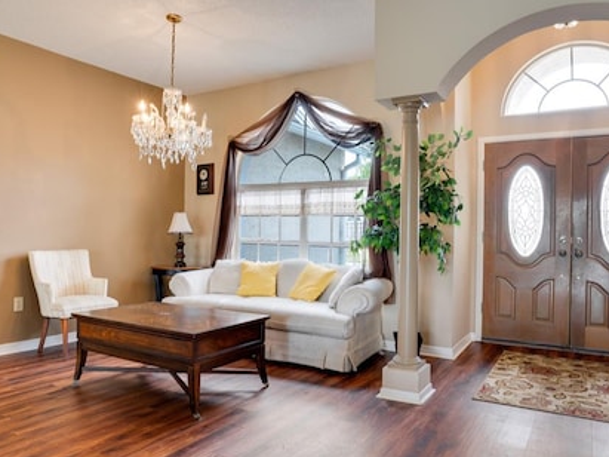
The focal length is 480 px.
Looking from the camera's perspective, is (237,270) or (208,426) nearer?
(208,426)

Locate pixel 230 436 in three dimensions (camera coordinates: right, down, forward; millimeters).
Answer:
(-413, 1166, 2690)

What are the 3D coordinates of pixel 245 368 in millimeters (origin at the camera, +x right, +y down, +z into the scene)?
(-508, 1209, 4142)

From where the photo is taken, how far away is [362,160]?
4.96m

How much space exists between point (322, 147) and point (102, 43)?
235 cm

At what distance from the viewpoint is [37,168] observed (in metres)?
4.73

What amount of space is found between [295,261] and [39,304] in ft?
8.24

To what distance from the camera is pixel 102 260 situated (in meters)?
5.32

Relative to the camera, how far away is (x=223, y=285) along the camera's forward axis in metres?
5.15

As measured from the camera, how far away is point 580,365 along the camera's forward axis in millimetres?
4102

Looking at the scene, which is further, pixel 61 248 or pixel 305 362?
pixel 61 248

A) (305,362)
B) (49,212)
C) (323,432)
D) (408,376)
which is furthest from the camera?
(49,212)

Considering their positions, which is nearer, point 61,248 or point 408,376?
point 408,376

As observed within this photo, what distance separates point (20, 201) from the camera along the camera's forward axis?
4.60 metres

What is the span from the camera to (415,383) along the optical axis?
324 cm

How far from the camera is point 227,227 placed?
5678 millimetres

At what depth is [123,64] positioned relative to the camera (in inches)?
201

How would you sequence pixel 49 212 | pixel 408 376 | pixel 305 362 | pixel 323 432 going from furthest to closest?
pixel 49 212
pixel 305 362
pixel 408 376
pixel 323 432

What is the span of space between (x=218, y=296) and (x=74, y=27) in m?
2.75

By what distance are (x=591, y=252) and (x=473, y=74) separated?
2160 millimetres

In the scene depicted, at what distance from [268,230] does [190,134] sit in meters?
1.83

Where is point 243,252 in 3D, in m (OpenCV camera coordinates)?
(-0.74, 0.30, 5.88)

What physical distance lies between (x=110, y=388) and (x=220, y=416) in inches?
40.3
